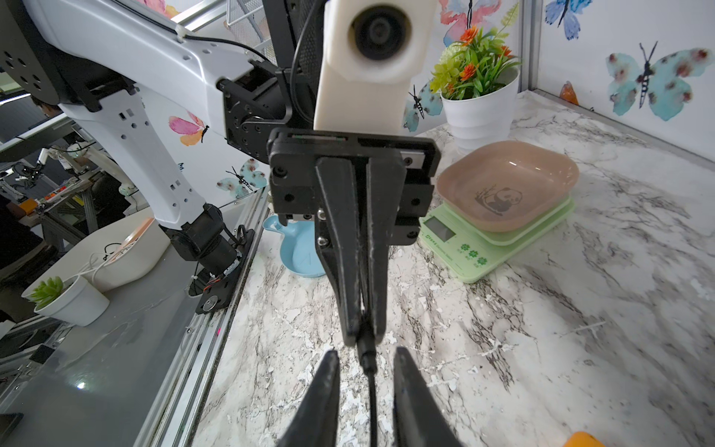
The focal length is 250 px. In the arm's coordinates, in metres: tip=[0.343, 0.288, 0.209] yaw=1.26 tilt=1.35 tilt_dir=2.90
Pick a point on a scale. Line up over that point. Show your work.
Scale: at (463, 248)
Where the gripper would land: (360, 364)
Error right in the image ≈ 0.085 m
Error up in the image ≈ 0.196 m
Image right, in the arm's axes = (cos(yaw), sin(yaw)) = (cos(1.26), sin(1.26)) = (0.306, 0.952)
Image up, in the arm's axes = (-sin(yaw), cos(yaw)) = (-0.952, 0.306)
Move = error right × image right + error up × image up = 0.085 × (0.306, 0.952) + 0.196 × (-0.952, 0.306) = (-0.161, 0.141) m
Goal = tip + move = (0.343, 0.288) + (-0.161, 0.141) = (0.182, 0.429) m
Length of the move = √((-0.161)² + 0.141²) = 0.214 m
Lined up already (within 0.02 m)? 0.214 ≥ 0.02, so no
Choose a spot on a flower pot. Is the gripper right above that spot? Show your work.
Flower pot: at (480, 116)
Where the gripper would land: (360, 364)
Error right in the image ≈ 0.177 m
Error up in the image ≈ 0.393 m
Image right, in the arm's axes = (cos(yaw), sin(yaw)) = (cos(1.26), sin(1.26)) = (0.306, 0.952)
Image up, in the arm's axes = (-sin(yaw), cos(yaw)) = (-0.952, 0.306)
Move = error right × image right + error up × image up = 0.177 × (0.306, 0.952) + 0.393 × (-0.952, 0.306) = (-0.320, 0.289) m
Goal = tip + move = (0.343, 0.288) + (-0.320, 0.289) = (0.023, 0.577) m
Length of the move = √((-0.320)² + 0.289²) = 0.431 m
Lined up (within 0.02 m)? 0.431 ≥ 0.02, so no
